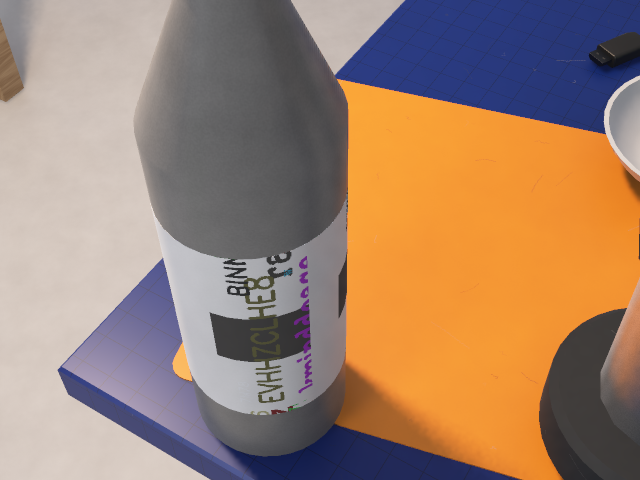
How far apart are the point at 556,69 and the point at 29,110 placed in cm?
131.0

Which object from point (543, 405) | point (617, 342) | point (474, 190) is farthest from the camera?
point (474, 190)

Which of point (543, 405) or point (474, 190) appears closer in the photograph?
point (543, 405)

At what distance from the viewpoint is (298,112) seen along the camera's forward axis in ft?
0.937

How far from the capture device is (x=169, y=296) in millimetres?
495

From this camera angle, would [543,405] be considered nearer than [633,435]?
No

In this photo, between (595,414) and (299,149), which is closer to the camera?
(299,149)

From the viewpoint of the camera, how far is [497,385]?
454mm

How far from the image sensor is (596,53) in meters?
0.619

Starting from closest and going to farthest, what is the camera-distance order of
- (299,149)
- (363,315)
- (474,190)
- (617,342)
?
1. (299,149)
2. (617,342)
3. (363,315)
4. (474,190)

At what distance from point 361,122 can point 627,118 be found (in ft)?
0.555

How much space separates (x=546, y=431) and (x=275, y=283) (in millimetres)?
172

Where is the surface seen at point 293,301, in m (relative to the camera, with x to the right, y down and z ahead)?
(-0.010, 0.024, 0.341)

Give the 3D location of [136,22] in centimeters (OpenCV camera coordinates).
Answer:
(-39.0, -46.2, 188.5)

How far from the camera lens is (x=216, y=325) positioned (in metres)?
0.352

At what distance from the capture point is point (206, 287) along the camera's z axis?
1.095 ft

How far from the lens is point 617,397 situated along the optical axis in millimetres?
391

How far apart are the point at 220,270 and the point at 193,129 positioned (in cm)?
6.1

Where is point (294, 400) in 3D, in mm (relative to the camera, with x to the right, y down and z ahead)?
(-11, 72, 395)

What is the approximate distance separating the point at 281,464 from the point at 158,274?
13.9 centimetres

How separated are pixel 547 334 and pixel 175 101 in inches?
10.69

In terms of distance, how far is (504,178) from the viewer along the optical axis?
55.0cm

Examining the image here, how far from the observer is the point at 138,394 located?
0.454m
